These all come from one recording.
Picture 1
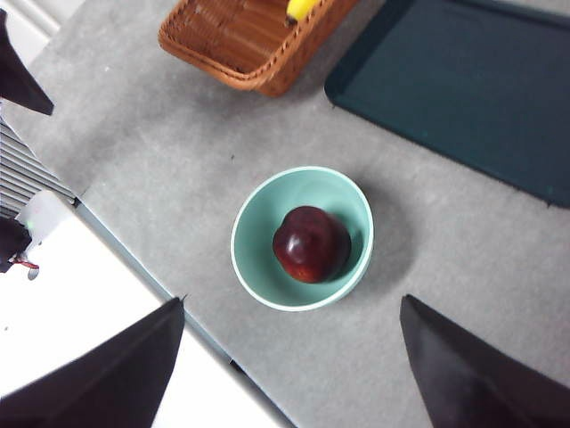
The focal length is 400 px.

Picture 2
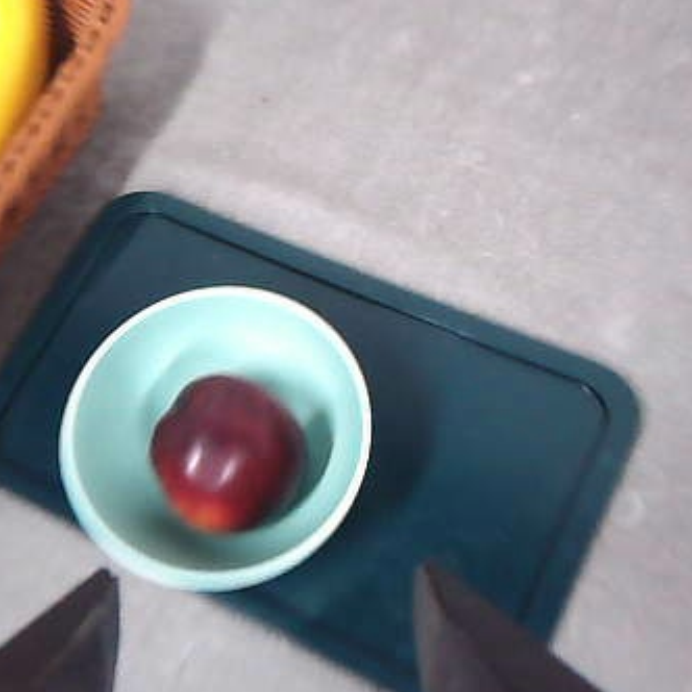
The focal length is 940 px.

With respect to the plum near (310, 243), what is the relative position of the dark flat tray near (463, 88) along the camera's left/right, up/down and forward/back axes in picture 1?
142mm right / 136mm up / 60mm forward

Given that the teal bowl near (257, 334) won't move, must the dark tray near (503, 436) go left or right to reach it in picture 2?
left

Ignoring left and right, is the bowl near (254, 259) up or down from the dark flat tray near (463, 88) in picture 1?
down

